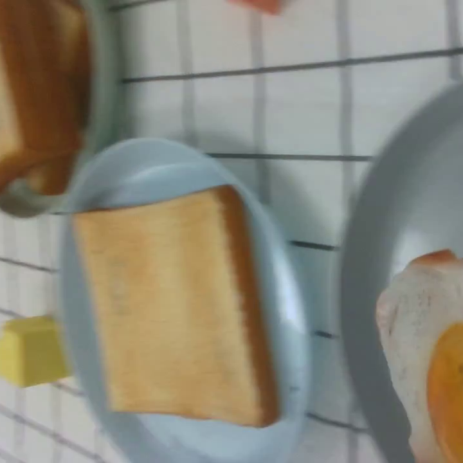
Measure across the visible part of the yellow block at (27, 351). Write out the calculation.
Actual span ≈ 4.4 cm
Edge pixels: (21, 319), (34, 384)
Apparent span = √((34 − 21)² + (384 − 319)²) = 66 px
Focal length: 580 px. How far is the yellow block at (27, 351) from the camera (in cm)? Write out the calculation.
Depth = focal length × actual span / apparent span = 580 × 4.4 / 66 = 38.7 cm
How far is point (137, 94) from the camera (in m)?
0.320
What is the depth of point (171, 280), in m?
0.293
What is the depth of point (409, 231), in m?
0.230
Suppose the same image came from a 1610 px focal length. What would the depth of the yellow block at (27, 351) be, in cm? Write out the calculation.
Depth = focal length × actual span / apparent span = 1610 × 4.4 / 66 = 107.3 cm
